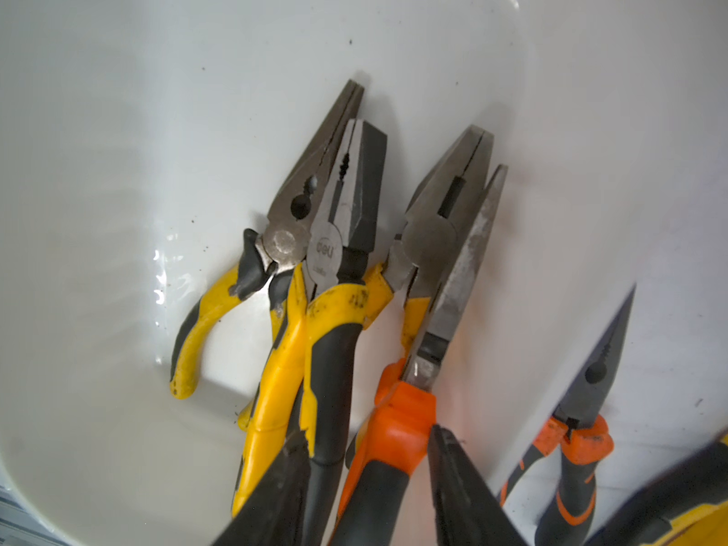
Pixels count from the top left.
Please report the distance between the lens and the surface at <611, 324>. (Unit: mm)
122
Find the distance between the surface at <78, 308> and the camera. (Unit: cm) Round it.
12
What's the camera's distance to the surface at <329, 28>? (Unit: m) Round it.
0.11
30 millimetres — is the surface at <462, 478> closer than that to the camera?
No.
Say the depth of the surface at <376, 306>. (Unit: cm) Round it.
12
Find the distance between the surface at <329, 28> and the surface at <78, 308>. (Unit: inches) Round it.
5
